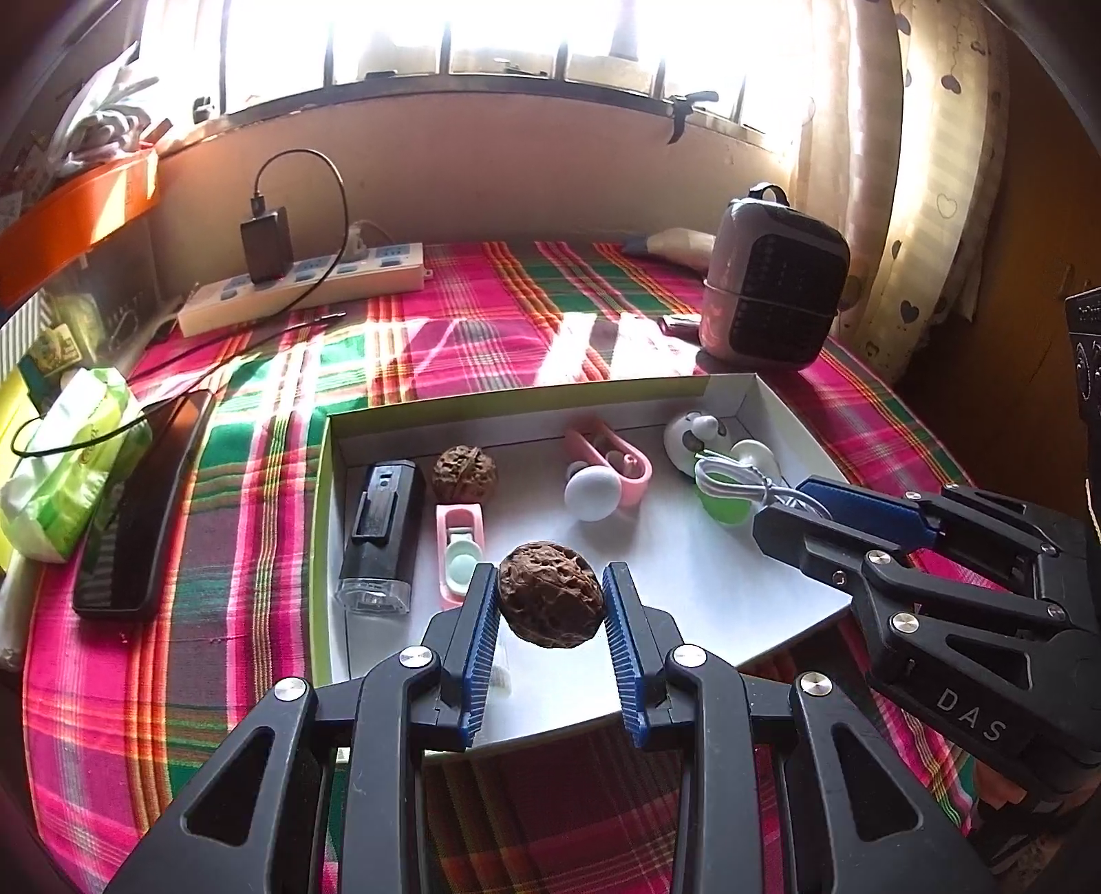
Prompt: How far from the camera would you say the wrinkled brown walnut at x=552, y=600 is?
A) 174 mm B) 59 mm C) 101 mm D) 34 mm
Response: C) 101 mm

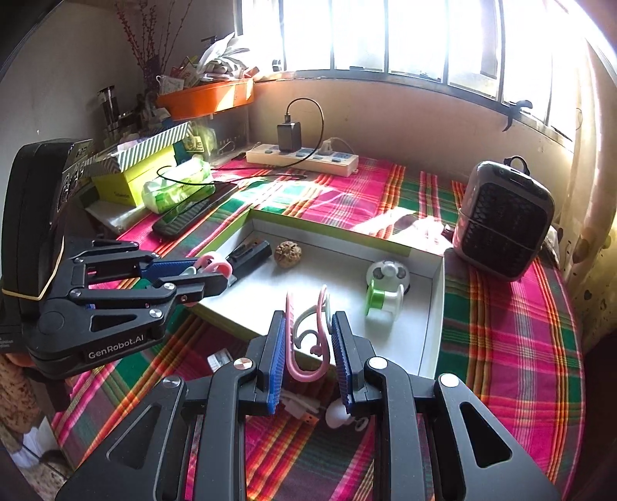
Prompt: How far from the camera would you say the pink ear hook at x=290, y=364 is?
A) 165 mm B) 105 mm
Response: B) 105 mm

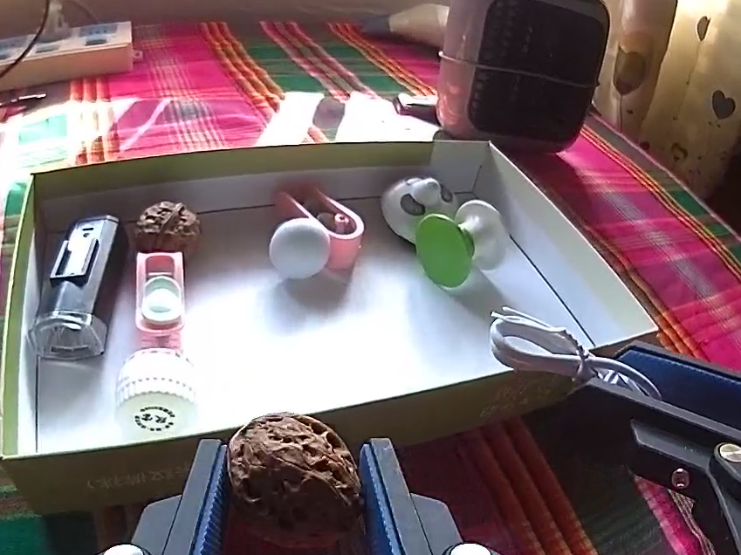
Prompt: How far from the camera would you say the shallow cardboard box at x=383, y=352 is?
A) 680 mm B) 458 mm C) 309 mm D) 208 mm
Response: D) 208 mm

